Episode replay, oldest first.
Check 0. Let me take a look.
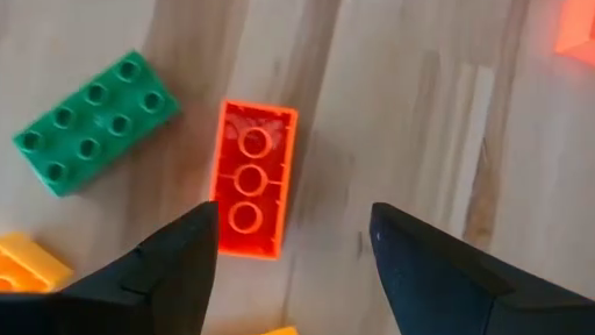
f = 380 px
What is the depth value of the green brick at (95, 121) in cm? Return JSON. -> {"answer_cm": 15.4}
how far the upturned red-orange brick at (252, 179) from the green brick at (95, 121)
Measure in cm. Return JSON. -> {"answer_cm": 6.9}
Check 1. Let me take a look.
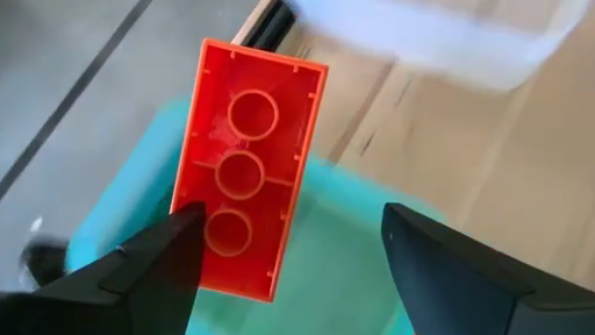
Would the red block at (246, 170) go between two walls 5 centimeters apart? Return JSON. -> {"answer": true}
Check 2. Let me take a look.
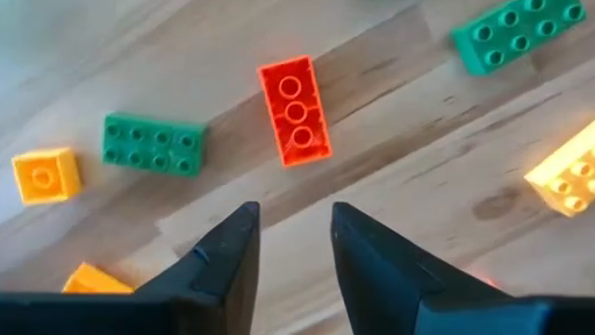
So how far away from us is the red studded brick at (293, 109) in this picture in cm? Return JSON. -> {"answer_cm": 23.5}
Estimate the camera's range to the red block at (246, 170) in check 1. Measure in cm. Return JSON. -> {"answer_cm": 10.7}
